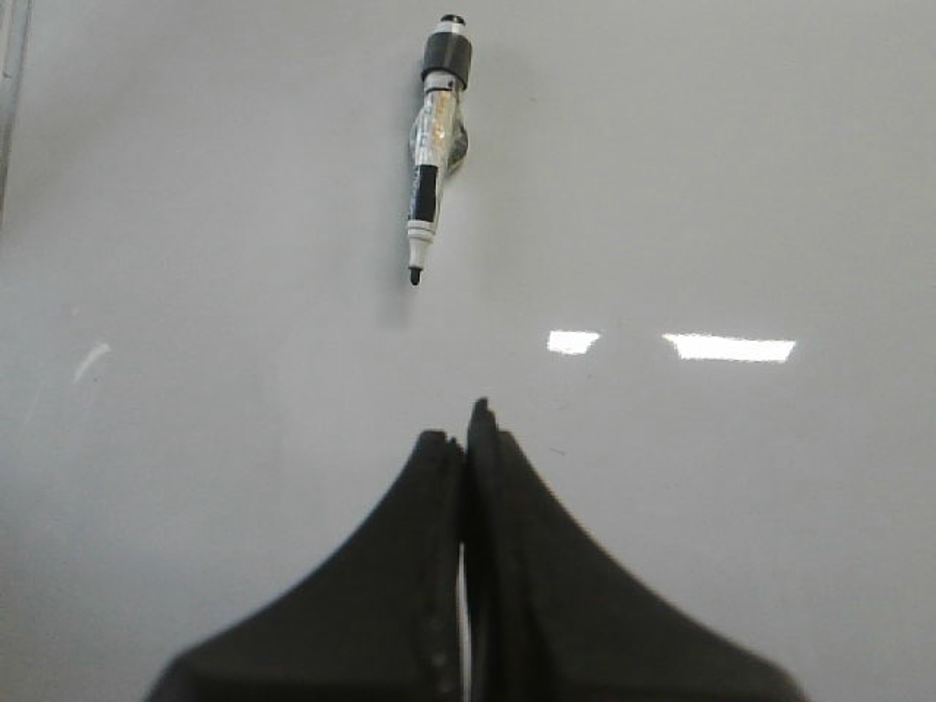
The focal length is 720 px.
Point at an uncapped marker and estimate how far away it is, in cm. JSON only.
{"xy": [433, 141], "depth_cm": 35.2}
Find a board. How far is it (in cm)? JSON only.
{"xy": [702, 177], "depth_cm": 37.0}
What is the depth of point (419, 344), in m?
0.366
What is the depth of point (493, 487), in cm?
10.1
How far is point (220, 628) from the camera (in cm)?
35.9
